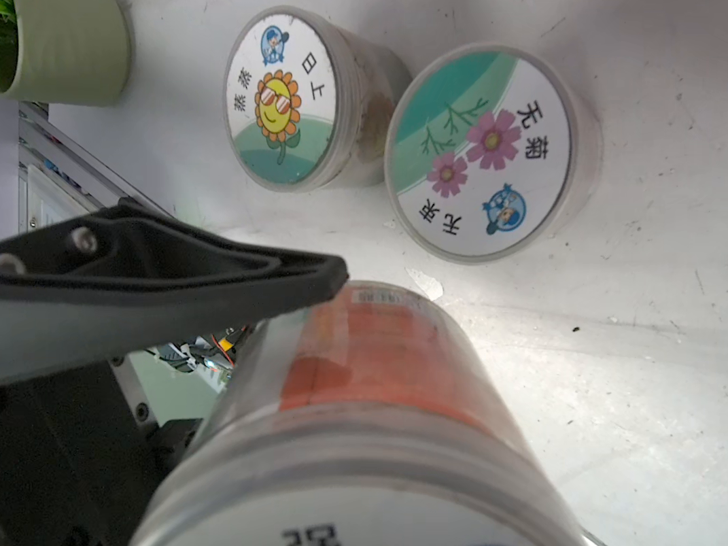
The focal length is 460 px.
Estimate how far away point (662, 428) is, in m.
0.26
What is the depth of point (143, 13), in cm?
39.6
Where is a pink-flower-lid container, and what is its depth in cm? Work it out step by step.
Location: (494, 139)
Edges: (414, 81), (556, 230)
Apparent size = sqrt((556 - 414)**2 + (230 - 81)**2) = 206 px
Actual size ~ 8.4 cm
Depth = focal length * actual size / apparent size = 460 * 8.4 / 206 = 18.8 cm
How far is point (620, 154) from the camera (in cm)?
23.6
